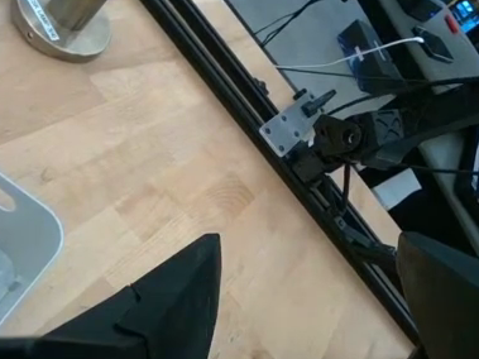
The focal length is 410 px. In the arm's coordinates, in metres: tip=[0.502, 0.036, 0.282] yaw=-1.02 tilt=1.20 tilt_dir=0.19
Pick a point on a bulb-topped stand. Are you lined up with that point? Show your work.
Bulb-topped stand: at (60, 19)
Where the gripper would land if it went straight down: below the picture
Error right in the picture: about -0.089 m
Error up in the picture: about 0.331 m
Picture right, in the arm's axes = (cos(yaw), sin(yaw)) = (cos(-1.02), sin(-1.02)) = (0.523, -0.852)
Picture up, in the arm's axes = (-sin(yaw), cos(yaw)) = (0.852, 0.523)
Move = error right * picture right + error up * picture up = -0.089 * (0.523, -0.852) + 0.331 * (0.852, 0.523) = (0.235, 0.249) m
Target = tip + move = (0.502, 0.036) + (0.235, 0.249) = (0.737, 0.285) m
Length of the move = sqrt(0.235^2 + 0.249^2) = 0.342 m
Lined up (within 0.02 m)? 0.342 >= 0.02, so no
